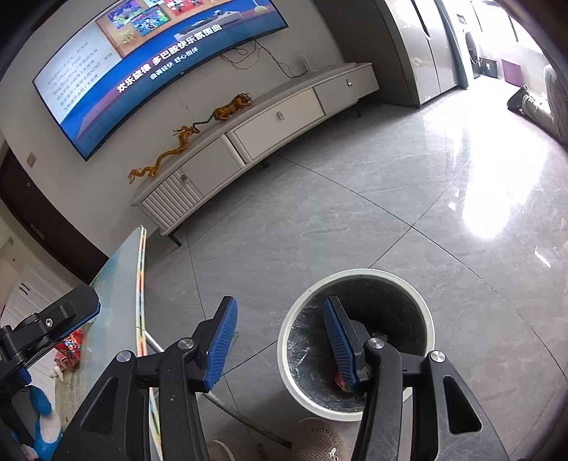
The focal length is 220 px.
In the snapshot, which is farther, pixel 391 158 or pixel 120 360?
pixel 391 158

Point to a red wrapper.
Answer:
(69,349)

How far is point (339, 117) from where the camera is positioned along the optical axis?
1.386 meters

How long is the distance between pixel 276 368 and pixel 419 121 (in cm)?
149.9

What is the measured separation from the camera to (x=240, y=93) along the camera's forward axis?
1.147 metres

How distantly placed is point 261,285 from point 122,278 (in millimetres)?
514

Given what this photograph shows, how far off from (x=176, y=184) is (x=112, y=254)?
0.877 meters

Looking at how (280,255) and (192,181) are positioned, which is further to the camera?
(192,181)

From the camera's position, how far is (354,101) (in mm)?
1186

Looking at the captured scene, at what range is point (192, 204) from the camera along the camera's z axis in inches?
45.26

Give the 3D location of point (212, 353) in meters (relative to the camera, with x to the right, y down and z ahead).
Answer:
(-0.026, 0.041, 0.073)

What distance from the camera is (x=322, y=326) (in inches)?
16.24

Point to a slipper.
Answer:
(316, 440)

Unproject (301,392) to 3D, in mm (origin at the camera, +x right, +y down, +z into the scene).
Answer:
(32, 216, 271)

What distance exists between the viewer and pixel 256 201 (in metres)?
1.145

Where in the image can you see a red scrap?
[340,383]

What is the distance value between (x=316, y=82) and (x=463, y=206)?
105.6 cm

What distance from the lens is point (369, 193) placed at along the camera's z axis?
0.828 m

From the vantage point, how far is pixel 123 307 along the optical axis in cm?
26.9

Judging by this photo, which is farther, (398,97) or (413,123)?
(398,97)
